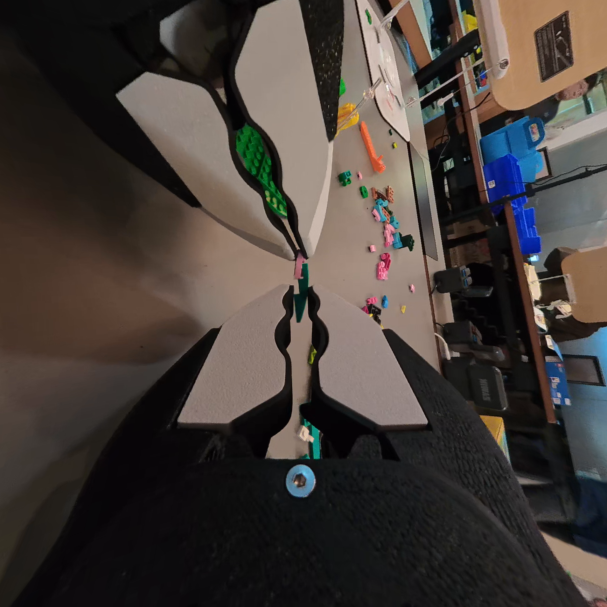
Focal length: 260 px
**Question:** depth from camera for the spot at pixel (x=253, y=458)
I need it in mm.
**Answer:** about 54 millimeters

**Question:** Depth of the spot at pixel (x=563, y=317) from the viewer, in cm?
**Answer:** about 165.1 centimeters

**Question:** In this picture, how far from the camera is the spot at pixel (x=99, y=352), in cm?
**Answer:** about 11.2 centimeters

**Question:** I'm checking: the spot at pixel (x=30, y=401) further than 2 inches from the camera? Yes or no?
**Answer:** yes

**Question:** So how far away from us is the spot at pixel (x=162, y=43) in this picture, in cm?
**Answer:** about 8.7 centimeters

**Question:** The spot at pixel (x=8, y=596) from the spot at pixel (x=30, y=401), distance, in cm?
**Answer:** about 6.2 centimeters

